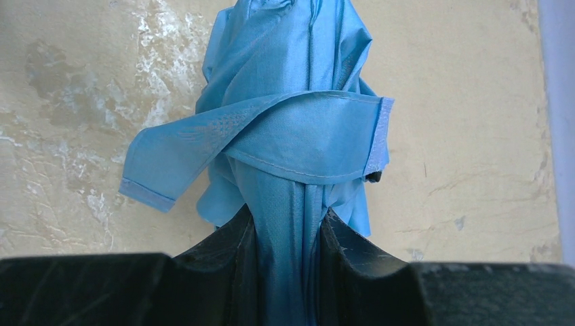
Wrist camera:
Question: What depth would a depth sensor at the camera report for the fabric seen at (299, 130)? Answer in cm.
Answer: Around 9.7 cm

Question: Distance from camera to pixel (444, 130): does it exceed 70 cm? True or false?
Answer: False

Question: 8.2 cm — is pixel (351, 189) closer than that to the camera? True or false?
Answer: False

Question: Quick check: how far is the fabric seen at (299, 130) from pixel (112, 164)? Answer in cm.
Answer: Around 18.3 cm

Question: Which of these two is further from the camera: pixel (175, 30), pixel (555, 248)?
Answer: Pixel (555, 248)

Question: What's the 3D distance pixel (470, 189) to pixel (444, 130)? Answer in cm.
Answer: Around 8.3 cm

